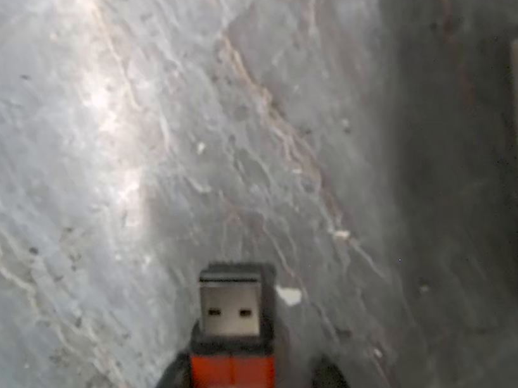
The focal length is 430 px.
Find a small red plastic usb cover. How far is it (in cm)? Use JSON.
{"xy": [232, 333], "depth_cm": 8.6}
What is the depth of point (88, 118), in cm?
7.7
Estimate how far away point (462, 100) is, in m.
0.074
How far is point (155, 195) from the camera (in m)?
0.082
